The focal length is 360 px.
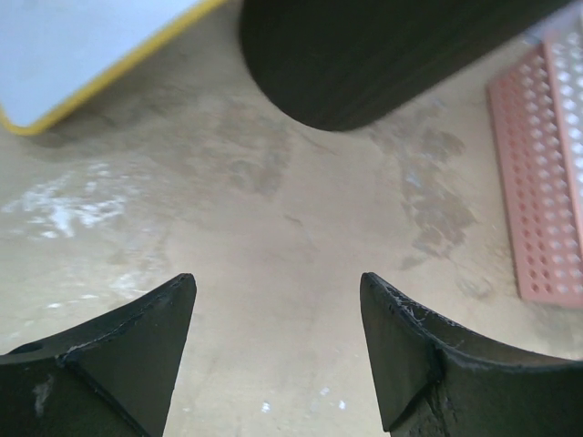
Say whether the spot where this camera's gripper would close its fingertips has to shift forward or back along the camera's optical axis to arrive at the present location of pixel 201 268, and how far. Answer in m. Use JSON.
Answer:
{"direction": "forward", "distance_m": 0.147}

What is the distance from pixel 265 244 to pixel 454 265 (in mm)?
210

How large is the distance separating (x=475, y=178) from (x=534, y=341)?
20.0 centimetres

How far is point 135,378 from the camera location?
9.2 cm

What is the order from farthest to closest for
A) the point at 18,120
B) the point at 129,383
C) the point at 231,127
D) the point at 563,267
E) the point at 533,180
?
1. the point at 533,180
2. the point at 563,267
3. the point at 231,127
4. the point at 18,120
5. the point at 129,383

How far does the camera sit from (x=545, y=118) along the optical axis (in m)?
0.363

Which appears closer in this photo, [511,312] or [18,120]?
[18,120]

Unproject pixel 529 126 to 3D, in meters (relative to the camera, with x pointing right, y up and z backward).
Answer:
(0.253, 0.104, -0.379)

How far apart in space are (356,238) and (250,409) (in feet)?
0.586

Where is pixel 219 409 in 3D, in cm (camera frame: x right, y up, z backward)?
(-6.2, -15.2, -28.4)

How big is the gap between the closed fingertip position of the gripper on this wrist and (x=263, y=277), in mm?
166

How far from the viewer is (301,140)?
34.2 cm

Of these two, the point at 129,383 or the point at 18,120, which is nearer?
the point at 129,383

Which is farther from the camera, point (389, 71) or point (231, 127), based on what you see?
point (231, 127)

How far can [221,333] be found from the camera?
29.3cm

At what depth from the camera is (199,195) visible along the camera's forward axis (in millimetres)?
304

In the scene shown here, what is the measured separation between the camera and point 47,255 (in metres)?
0.261

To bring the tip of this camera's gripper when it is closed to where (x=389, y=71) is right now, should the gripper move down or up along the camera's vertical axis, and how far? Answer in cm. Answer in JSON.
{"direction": "up", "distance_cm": 12.2}

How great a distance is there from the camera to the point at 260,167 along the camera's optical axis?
0.325m

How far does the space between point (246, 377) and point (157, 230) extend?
142 millimetres

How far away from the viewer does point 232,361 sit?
11.54 inches

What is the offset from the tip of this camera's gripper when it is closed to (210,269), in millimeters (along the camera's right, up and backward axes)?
(-63, -15, -150)

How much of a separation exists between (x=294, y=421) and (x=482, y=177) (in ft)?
1.092

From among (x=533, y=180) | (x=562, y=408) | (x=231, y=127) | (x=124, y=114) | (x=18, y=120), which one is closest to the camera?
(x=562, y=408)

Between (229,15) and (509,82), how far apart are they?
31.9 cm

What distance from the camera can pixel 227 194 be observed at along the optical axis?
31.1 cm

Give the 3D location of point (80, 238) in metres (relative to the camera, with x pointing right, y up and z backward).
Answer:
(-0.165, -0.013, -0.269)
